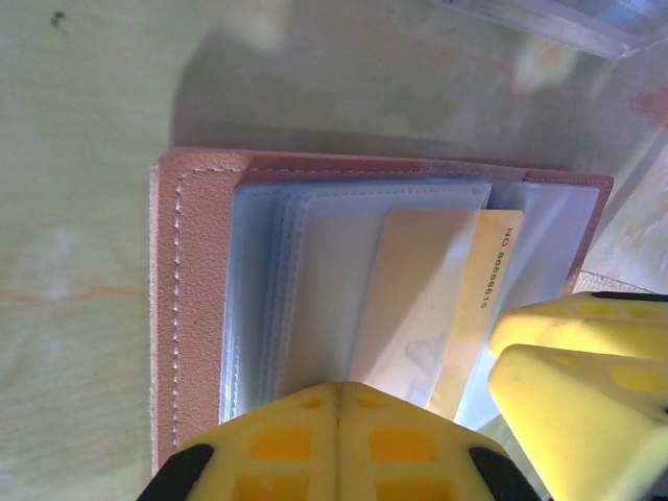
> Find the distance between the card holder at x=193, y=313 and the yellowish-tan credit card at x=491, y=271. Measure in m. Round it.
0.08
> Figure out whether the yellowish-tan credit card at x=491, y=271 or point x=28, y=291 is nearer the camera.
point x=28, y=291
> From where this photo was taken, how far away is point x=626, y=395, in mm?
84
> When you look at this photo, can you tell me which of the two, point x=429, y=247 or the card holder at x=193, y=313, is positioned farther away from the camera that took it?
point x=429, y=247
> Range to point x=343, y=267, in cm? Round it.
8
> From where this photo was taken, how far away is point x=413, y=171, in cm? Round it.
9
